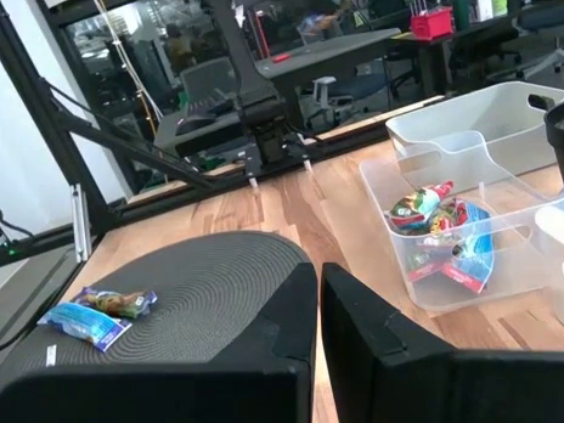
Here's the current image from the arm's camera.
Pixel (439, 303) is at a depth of 33.5 centimeters.
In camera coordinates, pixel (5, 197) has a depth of 287.8 centimeters.
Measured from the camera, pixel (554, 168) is 47.5 centimeters away.
